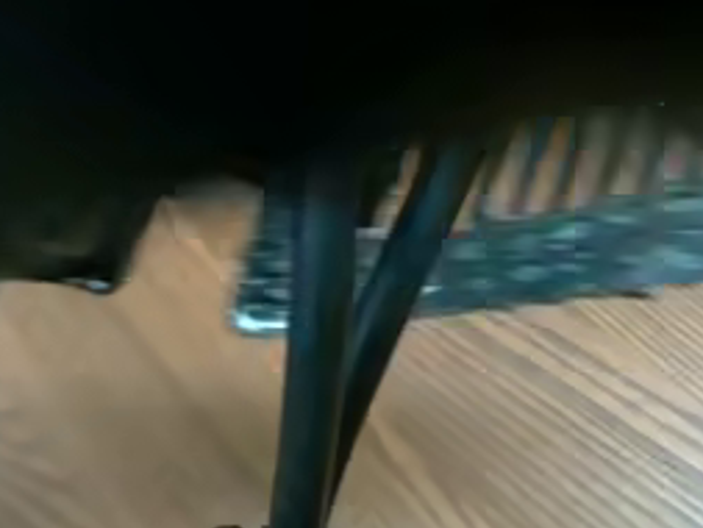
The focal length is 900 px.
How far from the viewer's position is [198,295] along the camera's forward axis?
0.570m

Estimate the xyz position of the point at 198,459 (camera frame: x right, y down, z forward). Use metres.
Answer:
(-0.090, 0.114, 0.526)

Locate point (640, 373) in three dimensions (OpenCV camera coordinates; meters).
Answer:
(0.152, 0.058, 0.486)

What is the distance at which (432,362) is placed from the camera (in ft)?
1.691

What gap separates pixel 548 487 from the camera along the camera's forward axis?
1.555ft

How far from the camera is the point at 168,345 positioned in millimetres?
560

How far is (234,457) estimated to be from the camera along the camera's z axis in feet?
1.712

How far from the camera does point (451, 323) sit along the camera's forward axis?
0.522 meters

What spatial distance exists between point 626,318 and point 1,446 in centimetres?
38.5

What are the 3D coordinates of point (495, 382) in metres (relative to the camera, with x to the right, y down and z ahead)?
(0.079, 0.065, 0.502)

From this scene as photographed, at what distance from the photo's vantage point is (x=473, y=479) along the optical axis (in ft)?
1.590

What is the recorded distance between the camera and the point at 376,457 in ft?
1.644

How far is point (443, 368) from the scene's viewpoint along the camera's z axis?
514 mm
